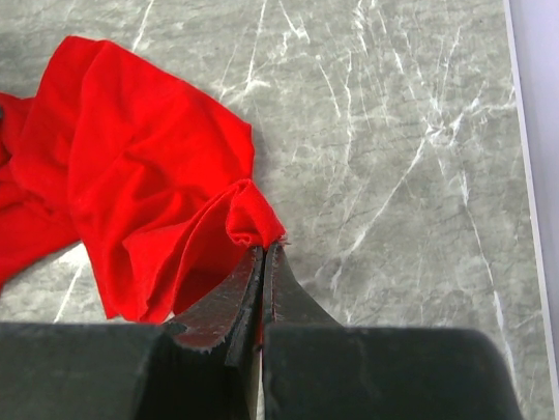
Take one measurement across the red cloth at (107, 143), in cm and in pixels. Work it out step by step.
Actual size ≈ 24.4 cm
Endpoints: (105, 41), (113, 315)
Size in the image = √((113 − 105)² + (315 − 41)²) = 274 px
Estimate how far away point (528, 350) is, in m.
0.346
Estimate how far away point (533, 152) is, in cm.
37.8
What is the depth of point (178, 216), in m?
0.321
